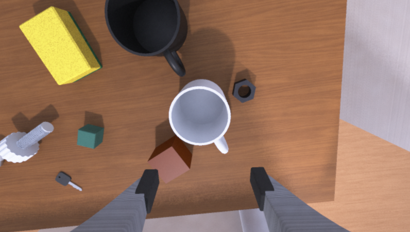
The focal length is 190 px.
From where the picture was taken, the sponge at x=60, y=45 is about twenty-six centimetres away.
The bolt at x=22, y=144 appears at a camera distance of thirty-one centimetres.
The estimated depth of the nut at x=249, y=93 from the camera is thirty centimetres.
